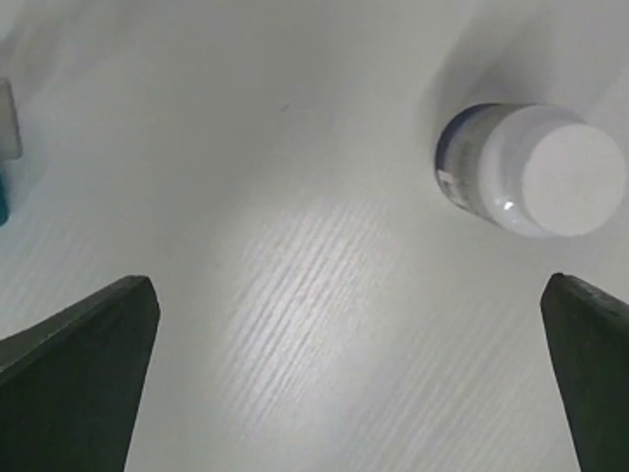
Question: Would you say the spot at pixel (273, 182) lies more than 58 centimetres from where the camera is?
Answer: no

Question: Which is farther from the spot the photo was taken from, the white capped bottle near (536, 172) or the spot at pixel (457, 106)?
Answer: I'd go with the spot at pixel (457, 106).

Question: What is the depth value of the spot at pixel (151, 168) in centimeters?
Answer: 29.0 centimetres or so.

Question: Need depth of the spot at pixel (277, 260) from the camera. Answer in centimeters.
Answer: It's about 30.4 centimetres away.

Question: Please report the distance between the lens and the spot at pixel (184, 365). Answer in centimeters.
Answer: Maybe 30.9 centimetres.

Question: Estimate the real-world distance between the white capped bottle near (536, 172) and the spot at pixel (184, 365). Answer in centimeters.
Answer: Roughly 17.8 centimetres.

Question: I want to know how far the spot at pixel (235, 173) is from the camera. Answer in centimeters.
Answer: About 29.5 centimetres.

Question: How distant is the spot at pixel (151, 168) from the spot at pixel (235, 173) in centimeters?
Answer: Roughly 3.6 centimetres.

